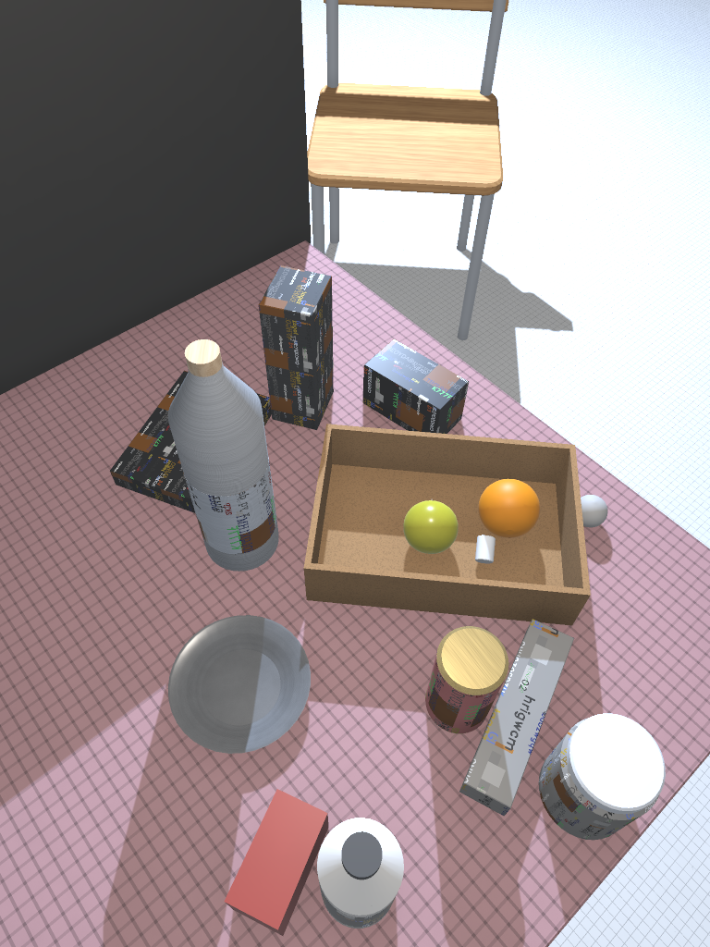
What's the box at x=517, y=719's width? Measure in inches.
about 1.8 in
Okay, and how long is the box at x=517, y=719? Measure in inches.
about 7.5 in
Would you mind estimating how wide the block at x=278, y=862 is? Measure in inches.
about 2.2 in
